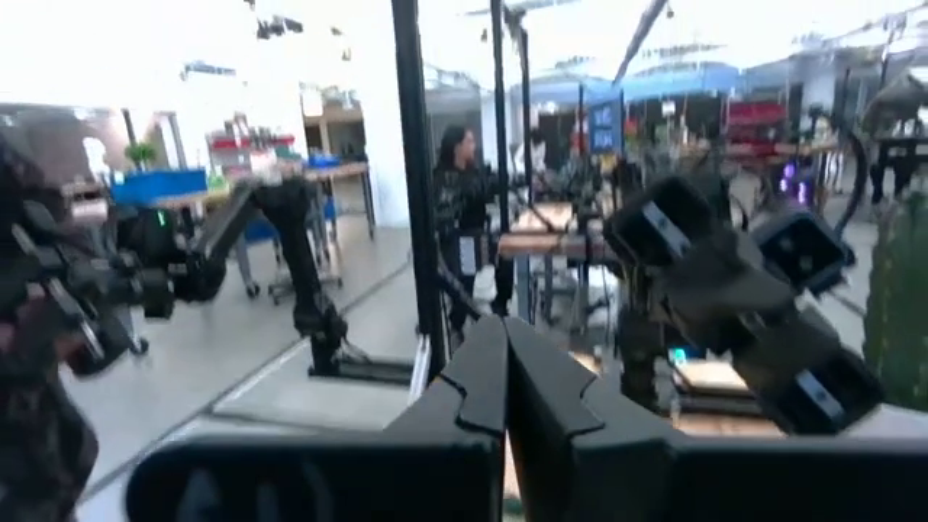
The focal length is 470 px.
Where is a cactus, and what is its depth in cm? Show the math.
Pixel: (904, 290)
Edges: (895, 200), (895, 402)
Size in pixels = 402 - 200 = 202 px
Real size ≈ 23.1 cm
Distance from the camera = focal length · real size / size in pixels = 470 · 23.1 / 202 = 53.7 cm
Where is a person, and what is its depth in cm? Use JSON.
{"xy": [463, 196], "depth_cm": 233.9}
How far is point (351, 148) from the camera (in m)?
5.472
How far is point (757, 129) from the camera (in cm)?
496.9
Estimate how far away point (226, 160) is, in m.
5.017
